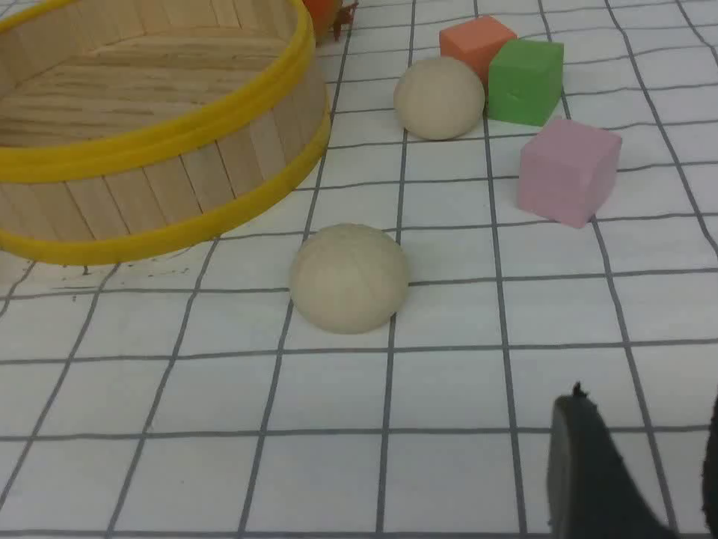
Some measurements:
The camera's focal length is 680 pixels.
I'm wondering how far pixel <25, 292> is from pixel <406, 167>. (Unit: centimeters) Use a full sentence. -> Pixel <25, 292> lies at a distance from pixel <406, 167> of about 21.4 centimetres.
Is the camera closer to pixel <511, 336> than to pixel <140, 154>? -> yes
dist pixel <173, 503> to pixel <511, 336> in centimeters? Use a full sentence. -> Between pixel <173, 503> and pixel <511, 336>, the distance is 14.3 centimetres.
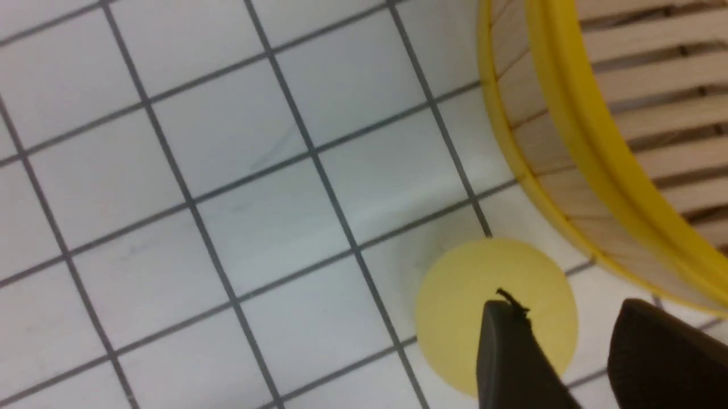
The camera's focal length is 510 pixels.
I'm wondering how far pixel <156, 128> is from pixel <329, 79>. (Unit: centimeters) Use a full sentence. -> Pixel <156, 128> lies at a distance from pixel <329, 79> of about 6.6 centimetres.
dist pixel <491, 167> to pixel <20, 88> in centimeters? Use a full sentence. -> Between pixel <491, 167> and pixel <20, 88>, the distance is 17.4 centimetres.
